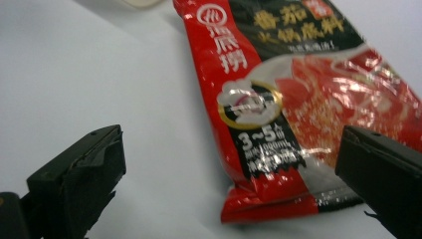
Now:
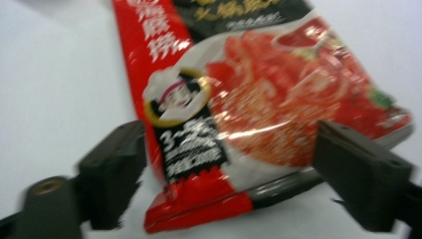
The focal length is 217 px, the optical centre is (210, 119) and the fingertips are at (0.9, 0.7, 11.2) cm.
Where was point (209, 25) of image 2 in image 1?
[272, 47]
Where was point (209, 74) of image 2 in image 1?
[279, 87]
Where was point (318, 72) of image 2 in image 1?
[379, 95]
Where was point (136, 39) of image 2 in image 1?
[208, 52]
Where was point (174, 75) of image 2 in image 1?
[247, 85]
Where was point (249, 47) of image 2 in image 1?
[313, 68]
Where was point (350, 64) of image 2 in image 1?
[406, 91]
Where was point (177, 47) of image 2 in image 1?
[246, 63]
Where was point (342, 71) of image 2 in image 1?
[400, 96]
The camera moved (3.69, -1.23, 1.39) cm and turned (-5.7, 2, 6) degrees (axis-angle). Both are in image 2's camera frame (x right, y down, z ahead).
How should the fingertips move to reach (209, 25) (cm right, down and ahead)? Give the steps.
Match in image 1: (272, 47)
Lens distortion: small
Without the rotation = (272, 47) rotated by (5.7, -2, -6) degrees = (257, 17)
Disparity in x = 257 - 209 = 48 px
Pixels from centre = 257 - 210 = 47 px
Depth = (focal length * move right - pixels from centre * move ahead) / disparity = (217 * 3.69 - 47 * 1.39) / 48 = (800.73 - 65.33) / 48 = 735.4 / 48 = 15.3 cm
Right of the camera = (x - centre x) * depth / focal length = (209 - 210) * 15.3 / 217 = -0.1 cm
Down from the camera = (y - centre y) * depth / focal length = (25 - 119) * 15.3 / 217 = -6.6 cm
Offset = (right, down, depth) - fingertips = (-0.1, -6.6, 15.3) - (0.9, 0.7, 11.2) = (-1.0, -7.3, 4.1) cm
Between the fingers? no
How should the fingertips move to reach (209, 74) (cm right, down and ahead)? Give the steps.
Match in image 1: (279, 87)
Lens distortion: small
Without the rotation = (279, 87) rotated by (5.7, -2, -6) degrees = (267, 58)
Disparity in x = 267 - 209 = 58 px
Pixels from centre = 267 - 210 = 57 px
Depth = (focal length * move right - pixels from centre * move ahead) / disparity = (217 * 3.69 - 57 * 1.39) / 58 = (800.73 - 79.23) / 58 = 721.5 / 58 = 12.4 cm
Right of the camera = (x - centre x) * depth / focal length = (209 - 210) * 12.4 / 217 = -0.1 cm
Down from the camera = (y - centre y) * depth / focal length = (74 - 119) * 12.4 / 217 = -2.6 cm
Offset = (right, down, depth) - fingertips = (-0.1, -2.6, 12.4) - (0.9, 0.7, 11.2) = (-1.0, -3.3, 1.2) cm
Between the fingers? no
